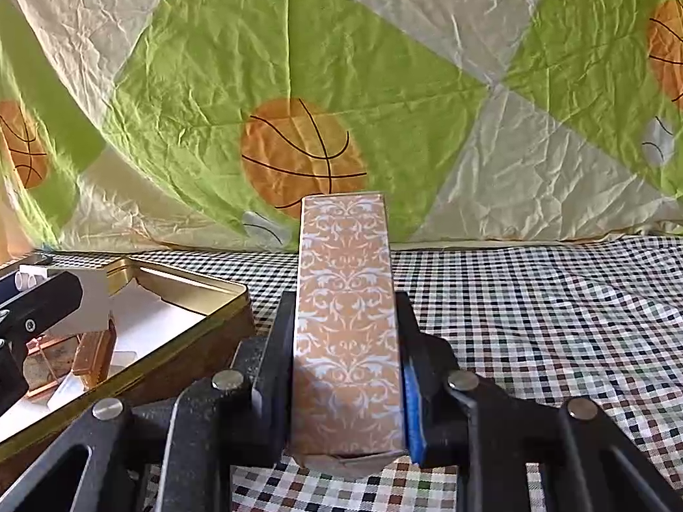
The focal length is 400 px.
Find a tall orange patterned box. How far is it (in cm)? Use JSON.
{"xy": [348, 414], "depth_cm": 7.7}
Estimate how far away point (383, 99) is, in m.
0.456
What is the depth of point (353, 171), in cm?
48.0
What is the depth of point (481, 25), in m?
0.423
